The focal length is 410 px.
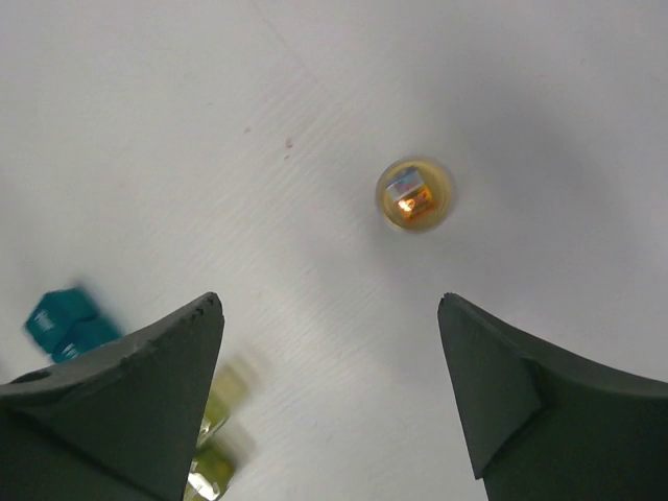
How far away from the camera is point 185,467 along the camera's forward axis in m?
0.112

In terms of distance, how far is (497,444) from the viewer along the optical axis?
0.324 feet

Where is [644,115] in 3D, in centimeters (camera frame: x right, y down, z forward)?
(15.0, -6.7, 19.5)

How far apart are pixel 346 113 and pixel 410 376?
15.7cm

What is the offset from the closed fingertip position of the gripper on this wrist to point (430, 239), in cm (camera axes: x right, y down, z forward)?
(5.5, -2.5, 7.8)

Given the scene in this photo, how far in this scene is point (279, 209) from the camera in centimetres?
25.0

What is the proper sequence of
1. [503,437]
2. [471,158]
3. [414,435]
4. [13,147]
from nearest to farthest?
[503,437] → [471,158] → [414,435] → [13,147]

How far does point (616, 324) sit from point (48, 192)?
1.237 ft

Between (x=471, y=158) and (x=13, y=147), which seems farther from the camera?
(x=13, y=147)

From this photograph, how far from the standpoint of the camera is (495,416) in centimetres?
10.0

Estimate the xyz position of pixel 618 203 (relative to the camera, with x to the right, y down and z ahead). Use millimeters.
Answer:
(142, -25, 201)

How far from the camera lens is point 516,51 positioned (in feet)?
0.682

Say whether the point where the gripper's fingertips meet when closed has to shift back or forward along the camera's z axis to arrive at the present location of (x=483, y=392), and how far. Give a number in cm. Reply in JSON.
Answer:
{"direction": "back", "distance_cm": 4.2}

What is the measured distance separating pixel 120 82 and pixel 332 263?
7.51 inches

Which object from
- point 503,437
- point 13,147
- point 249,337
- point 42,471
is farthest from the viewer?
point 13,147

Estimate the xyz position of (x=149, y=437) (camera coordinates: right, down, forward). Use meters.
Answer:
(-0.042, 0.041, 0.090)

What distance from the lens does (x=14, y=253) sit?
0.312 m

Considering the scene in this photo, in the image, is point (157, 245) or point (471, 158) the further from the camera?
point (157, 245)

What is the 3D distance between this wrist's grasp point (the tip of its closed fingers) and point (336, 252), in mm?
95

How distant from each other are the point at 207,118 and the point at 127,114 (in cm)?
6.2

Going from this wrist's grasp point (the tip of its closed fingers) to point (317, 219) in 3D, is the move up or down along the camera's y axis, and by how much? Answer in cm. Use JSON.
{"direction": "up", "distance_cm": 3.8}

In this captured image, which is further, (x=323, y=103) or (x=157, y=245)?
(x=157, y=245)

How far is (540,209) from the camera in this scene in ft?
0.692

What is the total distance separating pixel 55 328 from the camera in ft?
0.889

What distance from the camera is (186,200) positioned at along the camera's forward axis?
26.7 centimetres

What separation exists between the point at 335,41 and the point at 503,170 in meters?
0.120

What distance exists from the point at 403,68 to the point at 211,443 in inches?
10.09
